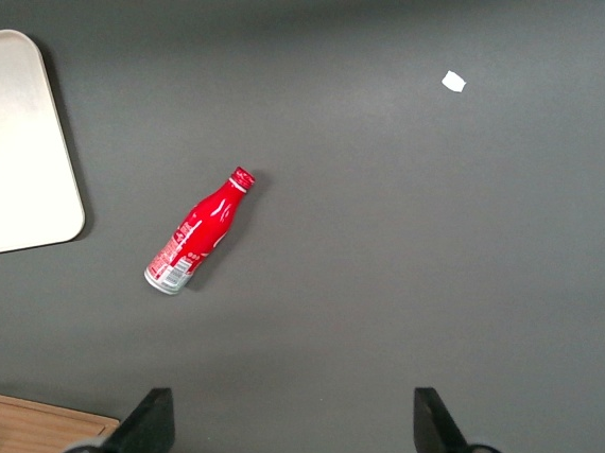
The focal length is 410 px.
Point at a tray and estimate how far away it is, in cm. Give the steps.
Location: (18, 149)
Opposite edges: (27, 37), (27, 247)
Span in the image = 247 - 37 = 210 px
True span ≈ 27.2 cm
Distance from the camera = focal length * true span / span in the image = 410 * 27.2 / 210 = 53.1 cm
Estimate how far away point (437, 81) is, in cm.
53.4
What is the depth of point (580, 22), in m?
0.523
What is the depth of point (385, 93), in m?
0.536
